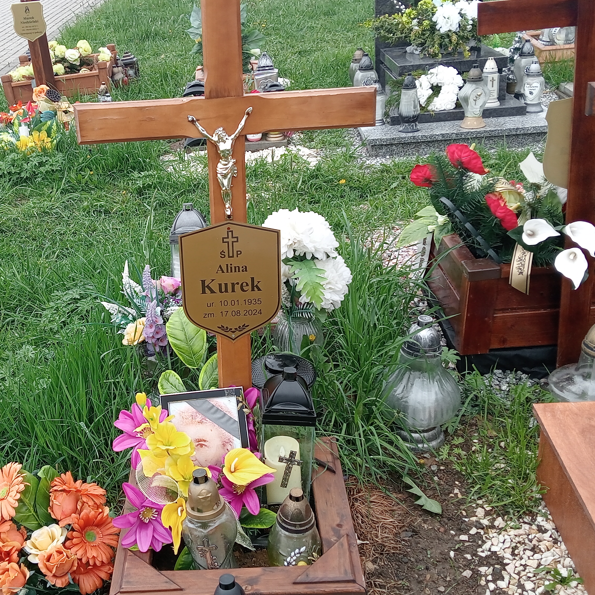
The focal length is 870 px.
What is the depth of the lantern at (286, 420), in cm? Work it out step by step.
Edges: (282, 368), (281, 500)
True size ~ 28.0 cm
Size in pixels = sqrt((282 - 281)**2 + (500 - 368)**2) = 132 px
Distance from the camera = focal length * true size / size in pixels = 870 * 28.0 / 132 = 184.5 cm
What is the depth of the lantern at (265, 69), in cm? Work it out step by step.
Edges: (261, 53), (266, 88)
True size ~ 22.3 cm
Size in pixels = sqrt((266 - 261)**2 + (88 - 53)**2) = 35 px
Distance from the camera = focal length * true size / size in pixels = 870 * 22.3 / 35 = 554.3 cm
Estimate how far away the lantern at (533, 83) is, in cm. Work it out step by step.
Edges: (537, 59), (533, 113)
True size ~ 28.6 cm
Size in pixels = sqrt((537 - 533)**2 + (113 - 59)**2) = 54 px
Distance from the camera = focal length * true size / size in pixels = 870 * 28.6 / 54 = 460.8 cm
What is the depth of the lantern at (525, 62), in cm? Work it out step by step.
Edges: (532, 46), (514, 90)
True size ~ 28.6 cm
Size in pixels = sqrt((532 - 514)**2 + (90 - 46)**2) = 48 px
Distance from the camera = focal length * true size / size in pixels = 870 * 28.6 / 48 = 518.4 cm
